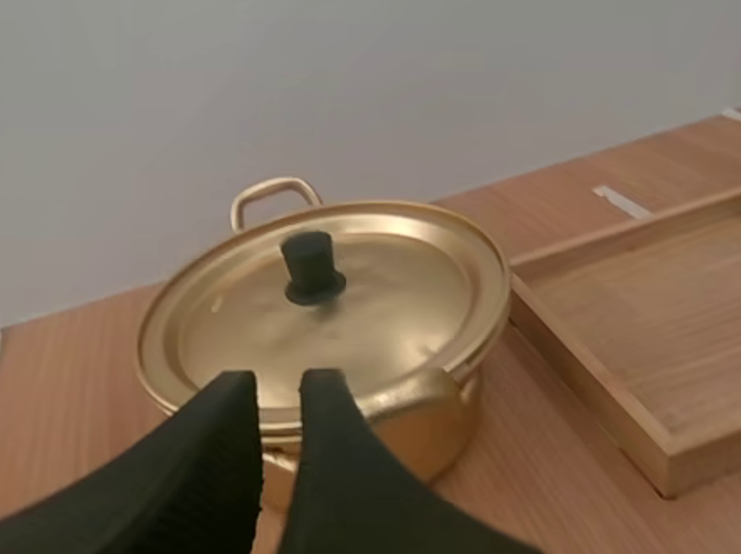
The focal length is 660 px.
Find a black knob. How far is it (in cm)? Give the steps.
Pixel: (310, 269)
Opposite edges: (309, 230), (316, 304)
Span in the image = √((316 - 309)² + (304 - 230)²) = 74 px
Actual span ≈ 3.2 cm
Depth = focal length · actual span / span in the image = 660 · 3.2 / 74 = 28.5 cm
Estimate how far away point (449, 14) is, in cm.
46.3
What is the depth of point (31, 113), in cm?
42.1
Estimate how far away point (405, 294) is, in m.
0.285
